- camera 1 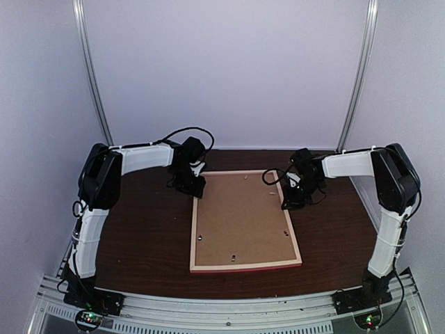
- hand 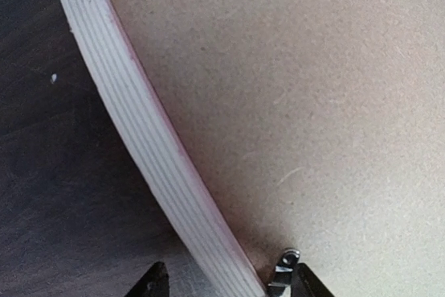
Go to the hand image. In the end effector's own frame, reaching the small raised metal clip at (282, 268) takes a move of 0.019 m to the right, 0.005 m up and 0.001 m back.
